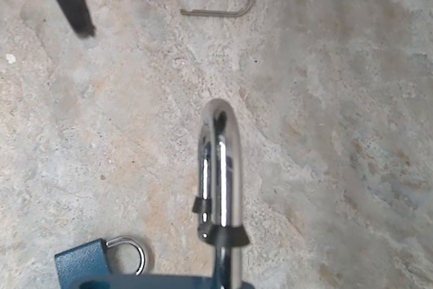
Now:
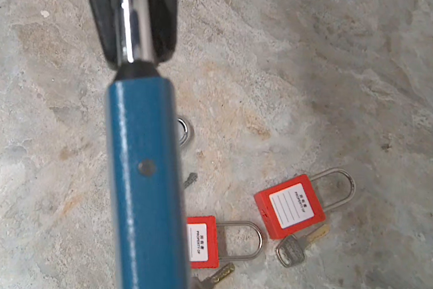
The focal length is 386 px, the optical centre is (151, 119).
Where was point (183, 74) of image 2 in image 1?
[160, 181]
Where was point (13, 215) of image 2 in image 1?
out of view
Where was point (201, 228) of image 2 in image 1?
out of view
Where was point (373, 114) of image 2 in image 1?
out of view
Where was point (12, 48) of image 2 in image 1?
out of view
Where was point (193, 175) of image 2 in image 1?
out of view
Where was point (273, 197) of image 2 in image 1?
out of view
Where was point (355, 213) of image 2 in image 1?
out of view
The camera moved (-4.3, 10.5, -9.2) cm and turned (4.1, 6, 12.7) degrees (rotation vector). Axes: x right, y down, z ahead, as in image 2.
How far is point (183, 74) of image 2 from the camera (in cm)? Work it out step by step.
Same point in image 1: (160, 181)
Lens distortion: small, but non-square pixels can throw off triangulation
Depth by eye ≈ 37.6 cm
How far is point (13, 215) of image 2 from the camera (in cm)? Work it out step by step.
Same point in image 1: out of view, so can't triangulate
Depth by eye ≈ 33.8 cm
